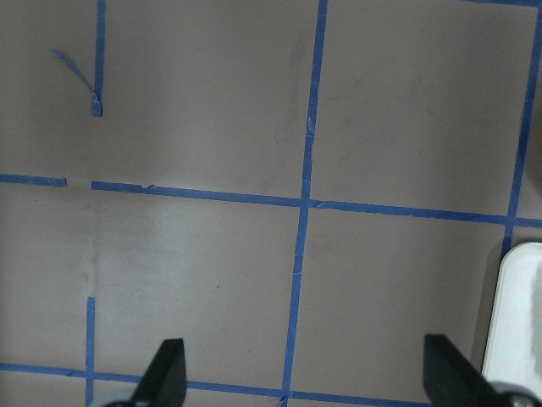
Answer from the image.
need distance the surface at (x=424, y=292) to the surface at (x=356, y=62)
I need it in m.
0.280 meters.

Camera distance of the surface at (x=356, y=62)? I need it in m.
0.436 meters.

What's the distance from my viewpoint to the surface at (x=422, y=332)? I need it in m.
0.472 meters.

